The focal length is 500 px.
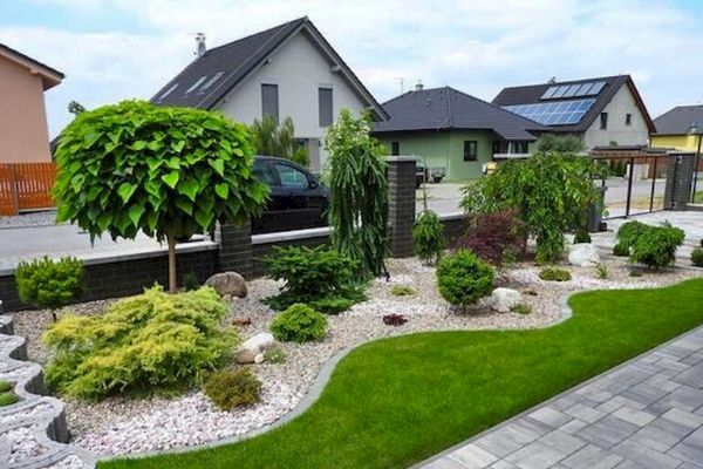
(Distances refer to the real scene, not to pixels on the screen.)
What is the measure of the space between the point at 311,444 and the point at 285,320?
2.01m

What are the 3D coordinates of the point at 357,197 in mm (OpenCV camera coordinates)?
(94, -540, 7312)

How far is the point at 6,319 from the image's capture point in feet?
16.0

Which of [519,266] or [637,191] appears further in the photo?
[637,191]

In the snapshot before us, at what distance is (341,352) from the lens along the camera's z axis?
4934mm

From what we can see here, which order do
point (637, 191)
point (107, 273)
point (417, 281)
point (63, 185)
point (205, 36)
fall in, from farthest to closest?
1. point (205, 36)
2. point (637, 191)
3. point (417, 281)
4. point (107, 273)
5. point (63, 185)

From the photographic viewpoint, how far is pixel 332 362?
467 centimetres

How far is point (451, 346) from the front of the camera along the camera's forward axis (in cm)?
502

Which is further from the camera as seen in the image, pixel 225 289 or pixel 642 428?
pixel 225 289

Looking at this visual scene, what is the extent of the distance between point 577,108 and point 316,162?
21.8 meters

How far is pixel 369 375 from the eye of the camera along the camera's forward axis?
436 centimetres

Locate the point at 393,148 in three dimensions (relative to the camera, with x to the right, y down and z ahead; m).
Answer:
(2.81, -5.81, 33.72)

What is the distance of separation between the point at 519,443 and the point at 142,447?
8.22ft

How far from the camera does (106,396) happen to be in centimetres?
398

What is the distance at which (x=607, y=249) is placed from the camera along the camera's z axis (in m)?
10.1

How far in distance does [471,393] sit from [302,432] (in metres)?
1.42

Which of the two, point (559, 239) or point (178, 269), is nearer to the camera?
point (178, 269)

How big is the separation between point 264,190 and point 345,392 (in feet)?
9.23

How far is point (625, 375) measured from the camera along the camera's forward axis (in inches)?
172

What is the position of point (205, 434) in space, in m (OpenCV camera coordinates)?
(-1.01, 1.38, 3.45)

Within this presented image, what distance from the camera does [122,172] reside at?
5.16 meters

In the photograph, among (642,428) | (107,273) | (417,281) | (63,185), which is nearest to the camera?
(642,428)

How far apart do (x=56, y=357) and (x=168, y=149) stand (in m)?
2.23
